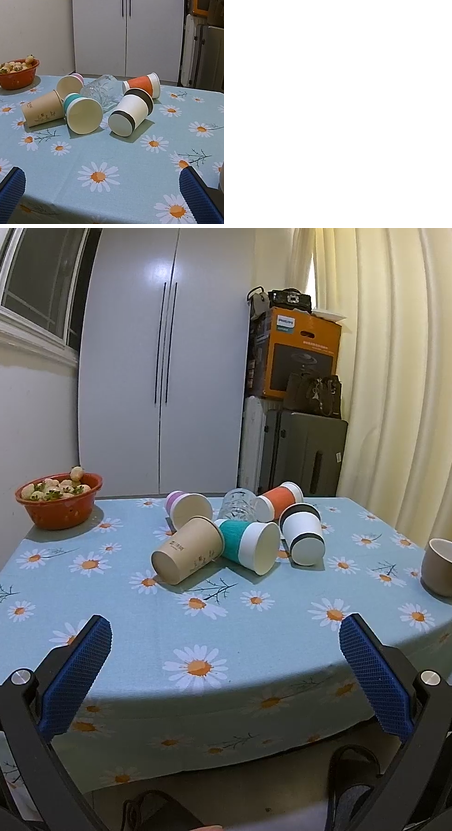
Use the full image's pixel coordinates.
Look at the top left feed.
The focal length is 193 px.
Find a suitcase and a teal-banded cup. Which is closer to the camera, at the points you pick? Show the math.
Suitcase: pixel (219, 65), depth: about 104.2 cm
Teal-banded cup: pixel (81, 112), depth: about 37.6 cm
Depths: 37.6 < 104.2
Closer: teal-banded cup
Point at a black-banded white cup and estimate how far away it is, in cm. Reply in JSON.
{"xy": [131, 114], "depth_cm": 36.4}
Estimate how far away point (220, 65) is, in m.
1.039
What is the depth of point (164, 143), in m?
0.362
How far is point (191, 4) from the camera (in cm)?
116.7
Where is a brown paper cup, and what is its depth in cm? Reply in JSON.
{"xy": [42, 113], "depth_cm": 40.2}
